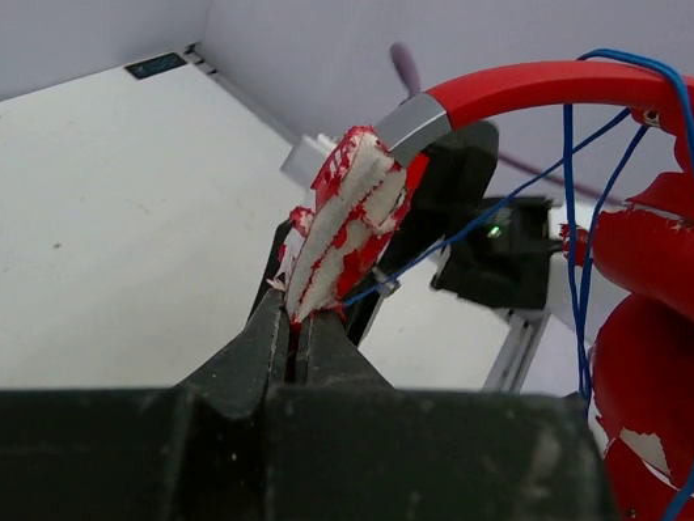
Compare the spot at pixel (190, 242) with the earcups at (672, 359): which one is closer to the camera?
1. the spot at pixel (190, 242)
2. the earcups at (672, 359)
2
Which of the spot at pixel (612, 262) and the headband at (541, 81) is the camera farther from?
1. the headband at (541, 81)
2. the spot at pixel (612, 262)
2
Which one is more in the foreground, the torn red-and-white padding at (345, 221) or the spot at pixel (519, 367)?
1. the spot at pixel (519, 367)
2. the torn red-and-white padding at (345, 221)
2
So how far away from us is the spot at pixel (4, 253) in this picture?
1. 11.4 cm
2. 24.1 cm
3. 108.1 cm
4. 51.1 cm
4
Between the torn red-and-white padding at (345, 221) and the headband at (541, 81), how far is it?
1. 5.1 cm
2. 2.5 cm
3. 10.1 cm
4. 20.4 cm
1
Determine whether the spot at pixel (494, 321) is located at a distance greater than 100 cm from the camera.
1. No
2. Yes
1
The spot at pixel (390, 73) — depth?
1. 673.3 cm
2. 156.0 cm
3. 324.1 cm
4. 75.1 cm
4
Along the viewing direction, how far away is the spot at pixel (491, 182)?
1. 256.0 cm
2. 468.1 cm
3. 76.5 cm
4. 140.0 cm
3
